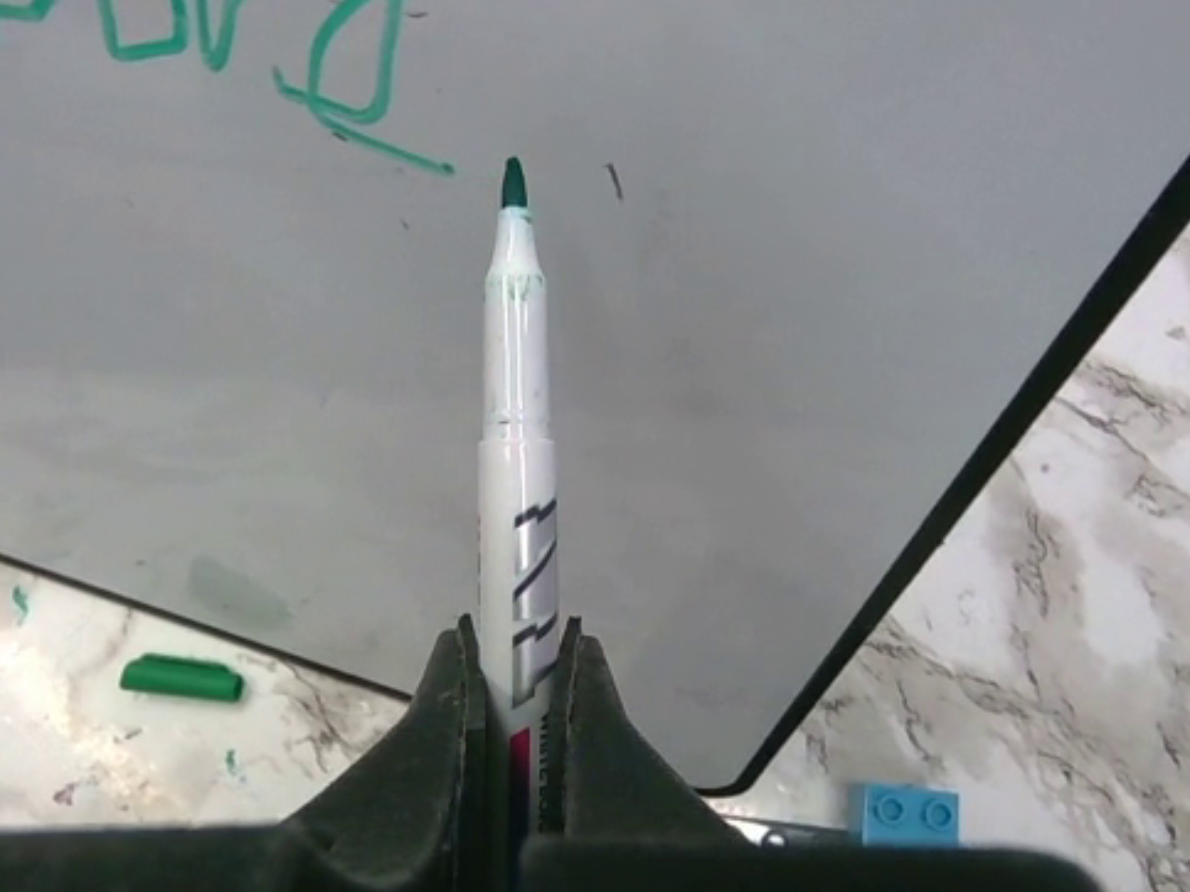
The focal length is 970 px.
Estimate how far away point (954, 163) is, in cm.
13.9
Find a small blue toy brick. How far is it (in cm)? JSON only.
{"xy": [893, 816], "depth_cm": 31.8}
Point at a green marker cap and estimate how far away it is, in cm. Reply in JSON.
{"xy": [153, 673], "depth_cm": 34.9}
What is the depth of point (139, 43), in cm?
16.4
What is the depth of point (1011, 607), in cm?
36.4
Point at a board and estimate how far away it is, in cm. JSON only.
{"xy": [136, 208], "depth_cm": 19.6}
